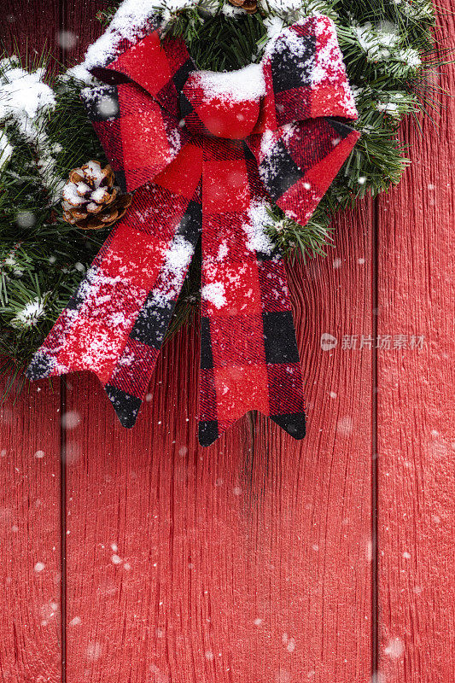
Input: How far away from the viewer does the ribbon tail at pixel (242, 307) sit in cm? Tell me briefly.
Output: Approximately 49.8 centimetres.
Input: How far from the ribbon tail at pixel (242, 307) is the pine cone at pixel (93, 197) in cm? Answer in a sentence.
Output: I get 13.5 centimetres.
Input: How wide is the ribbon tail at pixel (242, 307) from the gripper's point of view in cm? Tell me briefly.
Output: About 6.6 centimetres, judging by the image.
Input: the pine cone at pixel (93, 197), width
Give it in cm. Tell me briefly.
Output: 4.6 centimetres, roughly.
